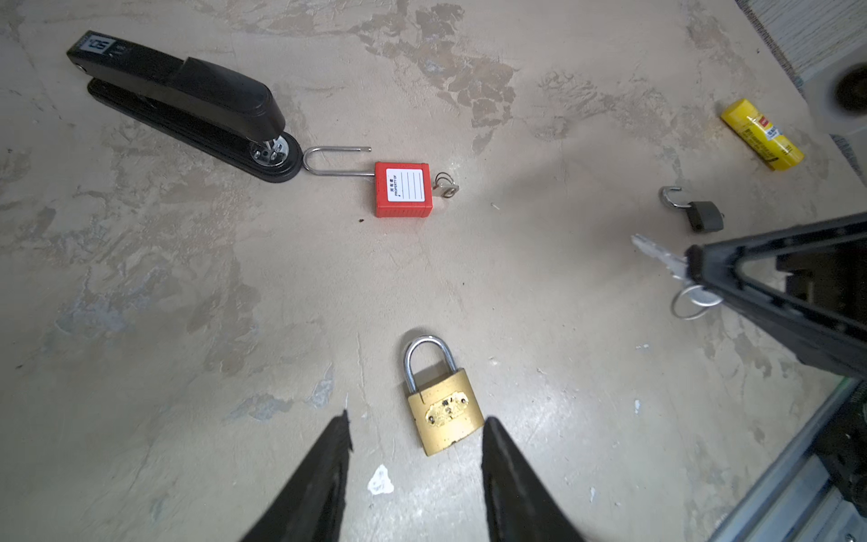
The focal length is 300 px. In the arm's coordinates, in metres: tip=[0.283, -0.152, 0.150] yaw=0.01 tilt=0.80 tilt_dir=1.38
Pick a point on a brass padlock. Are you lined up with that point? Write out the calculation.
Brass padlock: pixel (447, 413)
Going straight down, the gripper lands at: (376, 397)
Offset right in the picture ≈ 0.048 m
Offset up in the picture ≈ -0.009 m
Picture right, in the arm's axes = (cos(yaw), sin(yaw)) = (cos(0.01), sin(0.01)) = (1.000, 0.010)
Picture up, in the arm's axes = (-sin(yaw), cos(yaw)) = (-0.010, 1.000)
Move = offset right × picture right + offset up × picture up = 0.048 × (1.000, 0.010) + (-0.009) × (-0.010, 1.000) = (0.048, -0.009) m
Goal = tip + move = (0.283, -0.152) + (0.048, -0.009) = (0.331, -0.161) m
Length of the move = √(0.048² + (-0.009)²) = 0.049 m
Lined up (within 0.02 m)? 0.049 ≥ 0.02, so no
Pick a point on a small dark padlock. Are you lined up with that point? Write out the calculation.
Small dark padlock: pixel (702, 213)
Going straight down, the gripper lands at: (376, 397)
Offset right in the picture ≈ 0.342 m
Offset up in the picture ≈ 0.162 m
Picture right, in the arm's axes = (cos(yaw), sin(yaw)) = (cos(0.01), sin(0.01)) = (1.000, 0.010)
Picture up, in the arm's axes = (-sin(yaw), cos(yaw)) = (-0.010, 1.000)
Move = offset right × picture right + offset up × picture up = 0.342 × (1.000, 0.010) + 0.162 × (-0.010, 1.000) = (0.340, 0.165) m
Goal = tip + move = (0.283, -0.152) + (0.340, 0.165) = (0.623, 0.013) m
Length of the move = √(0.340² + 0.165²) = 0.378 m
Lined up (within 0.02 m)? 0.378 ≥ 0.02, so no
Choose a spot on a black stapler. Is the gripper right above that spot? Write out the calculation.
Black stapler: pixel (197, 100)
Going straight down, the gripper lands at: (376, 397)
Offset right in the picture ≈ -0.122 m
Offset up in the picture ≈ 0.169 m
Picture right, in the arm's axes = (cos(yaw), sin(yaw)) = (cos(0.01), sin(0.01)) = (1.000, 0.010)
Picture up, in the arm's axes = (-sin(yaw), cos(yaw)) = (-0.010, 1.000)
Move = offset right × picture right + offset up × picture up = -0.122 × (1.000, 0.010) + 0.169 × (-0.010, 1.000) = (-0.124, 0.168) m
Goal = tip + move = (0.283, -0.152) + (-0.124, 0.168) = (0.159, 0.016) m
Length of the move = √((-0.124)² + 0.168²) = 0.209 m
Lined up (within 0.02 m)? 0.209 ≥ 0.02, so no
